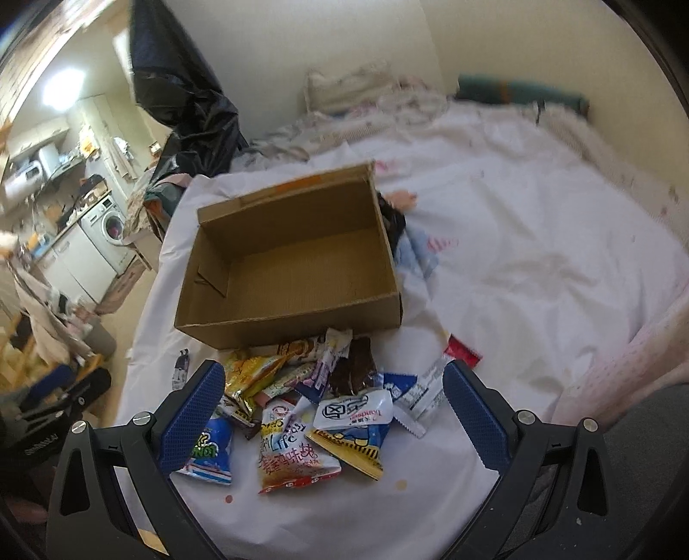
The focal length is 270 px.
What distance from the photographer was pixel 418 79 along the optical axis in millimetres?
1185

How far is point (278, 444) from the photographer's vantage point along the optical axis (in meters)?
0.194

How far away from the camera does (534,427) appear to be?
5.3cm

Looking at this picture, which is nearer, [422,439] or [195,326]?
[422,439]

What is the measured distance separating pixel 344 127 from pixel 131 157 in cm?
308.3

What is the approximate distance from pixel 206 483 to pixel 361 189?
43.0cm

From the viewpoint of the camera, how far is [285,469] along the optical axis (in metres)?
0.186

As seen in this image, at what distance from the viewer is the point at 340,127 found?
3.102 ft

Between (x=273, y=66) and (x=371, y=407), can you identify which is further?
(x=273, y=66)

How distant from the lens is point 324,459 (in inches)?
7.32

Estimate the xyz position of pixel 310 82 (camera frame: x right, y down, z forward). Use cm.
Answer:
(-14.1, -124.1, 125.4)

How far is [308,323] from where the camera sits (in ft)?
0.941

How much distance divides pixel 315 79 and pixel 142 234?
4.252ft

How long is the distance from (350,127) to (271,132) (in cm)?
67.3

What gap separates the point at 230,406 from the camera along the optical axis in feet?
0.834

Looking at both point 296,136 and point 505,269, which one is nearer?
point 505,269

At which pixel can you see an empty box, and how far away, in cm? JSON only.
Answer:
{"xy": [293, 267], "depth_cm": 41.8}

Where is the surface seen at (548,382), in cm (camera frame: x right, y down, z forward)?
(21.7, 9.7, 18.8)
